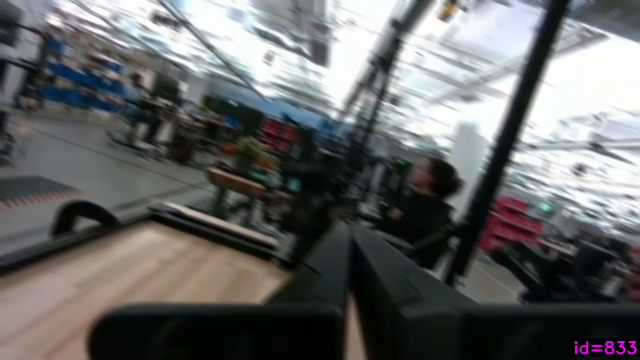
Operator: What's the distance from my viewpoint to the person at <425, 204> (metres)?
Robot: 2.09
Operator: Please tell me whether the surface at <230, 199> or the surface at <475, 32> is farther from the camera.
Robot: surface at <475, 32>
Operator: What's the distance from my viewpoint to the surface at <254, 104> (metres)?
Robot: 5.50
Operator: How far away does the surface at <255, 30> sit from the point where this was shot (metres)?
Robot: 5.24
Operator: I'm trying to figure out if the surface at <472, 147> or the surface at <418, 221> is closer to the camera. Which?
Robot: surface at <418, 221>
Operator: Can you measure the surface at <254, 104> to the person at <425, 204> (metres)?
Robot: 4.13
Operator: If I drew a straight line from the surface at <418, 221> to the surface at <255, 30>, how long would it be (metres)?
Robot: 4.50
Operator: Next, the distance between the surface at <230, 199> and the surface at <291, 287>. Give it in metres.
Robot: 2.06
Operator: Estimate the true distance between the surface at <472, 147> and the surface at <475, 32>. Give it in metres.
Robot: 1.83
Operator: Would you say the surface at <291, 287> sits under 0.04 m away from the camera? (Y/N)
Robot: N
